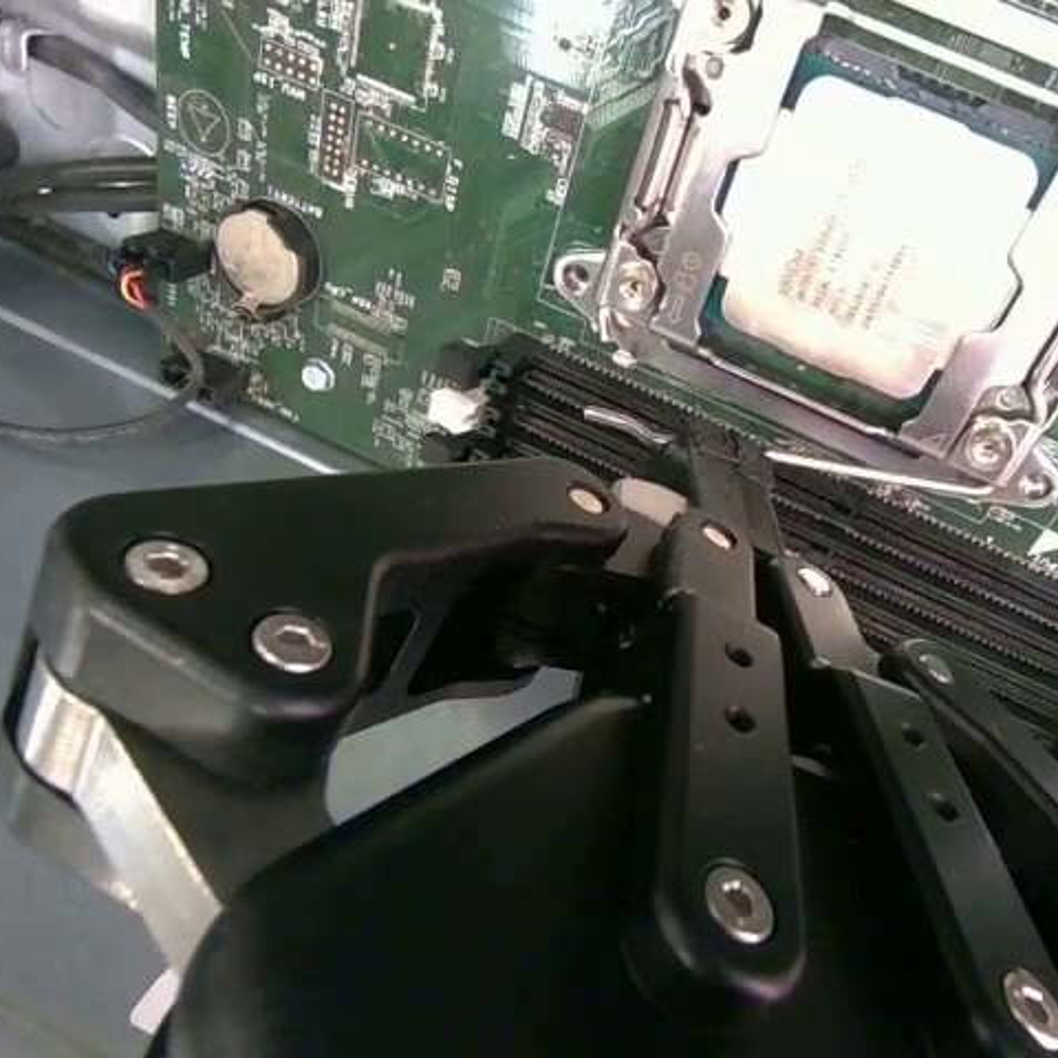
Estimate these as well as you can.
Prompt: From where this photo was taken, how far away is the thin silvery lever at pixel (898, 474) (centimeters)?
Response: 16.6 cm

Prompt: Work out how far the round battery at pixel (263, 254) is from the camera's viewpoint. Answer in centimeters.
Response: 18.0 cm

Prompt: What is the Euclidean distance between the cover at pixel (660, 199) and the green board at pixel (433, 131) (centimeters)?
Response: 4.8 cm

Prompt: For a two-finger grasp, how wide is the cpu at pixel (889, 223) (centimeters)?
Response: 4.8 cm

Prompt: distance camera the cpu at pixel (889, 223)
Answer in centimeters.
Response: 13.9 cm

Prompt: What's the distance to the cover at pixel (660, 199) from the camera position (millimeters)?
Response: 150 mm

